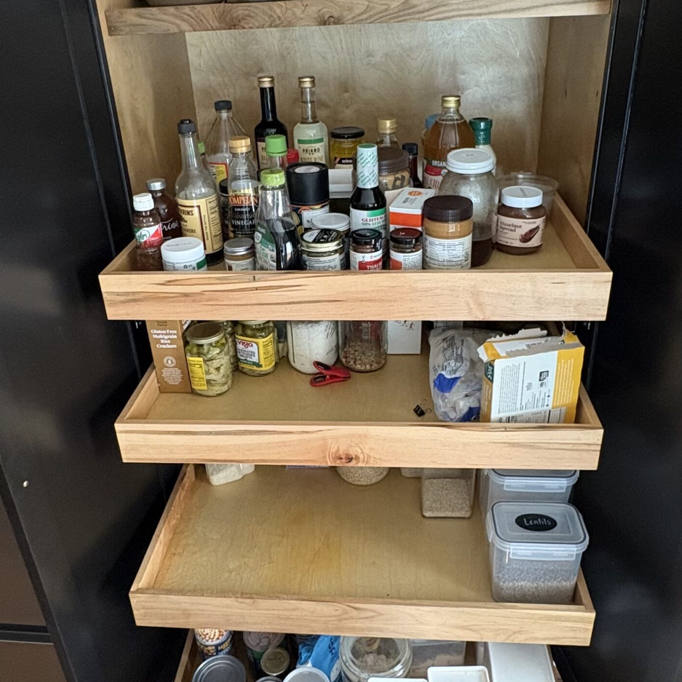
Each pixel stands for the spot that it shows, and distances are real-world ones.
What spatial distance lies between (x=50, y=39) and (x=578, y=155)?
2.59ft

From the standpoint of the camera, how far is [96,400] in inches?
41.2

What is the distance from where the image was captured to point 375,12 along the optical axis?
0.89 meters

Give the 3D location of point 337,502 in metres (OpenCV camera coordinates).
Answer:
(-0.01, 0.32, 1.36)

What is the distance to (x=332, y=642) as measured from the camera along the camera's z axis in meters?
1.48

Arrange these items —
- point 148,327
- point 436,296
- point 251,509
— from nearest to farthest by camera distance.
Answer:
1. point 436,296
2. point 148,327
3. point 251,509

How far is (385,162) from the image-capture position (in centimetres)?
105

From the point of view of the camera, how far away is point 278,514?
1.33 meters

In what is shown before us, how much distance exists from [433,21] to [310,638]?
1.24m

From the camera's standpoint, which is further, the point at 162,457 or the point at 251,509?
the point at 251,509

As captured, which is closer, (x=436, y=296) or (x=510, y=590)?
(x=436, y=296)

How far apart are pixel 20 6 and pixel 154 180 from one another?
0.94ft

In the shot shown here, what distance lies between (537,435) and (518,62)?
2.14 feet

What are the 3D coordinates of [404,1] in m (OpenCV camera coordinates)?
(0.08, -0.46, 0.87)

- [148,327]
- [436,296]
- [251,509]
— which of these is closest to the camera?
[436,296]

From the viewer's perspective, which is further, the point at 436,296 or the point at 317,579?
the point at 317,579

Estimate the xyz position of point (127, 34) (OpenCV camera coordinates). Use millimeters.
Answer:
(-325, -466, 980)

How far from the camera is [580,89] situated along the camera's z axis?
3.32ft

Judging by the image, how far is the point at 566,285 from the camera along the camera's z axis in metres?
0.89

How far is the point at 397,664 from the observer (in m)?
1.39

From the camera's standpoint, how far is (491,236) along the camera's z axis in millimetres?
1005

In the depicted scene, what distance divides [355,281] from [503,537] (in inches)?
20.6

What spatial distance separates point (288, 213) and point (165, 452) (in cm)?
41
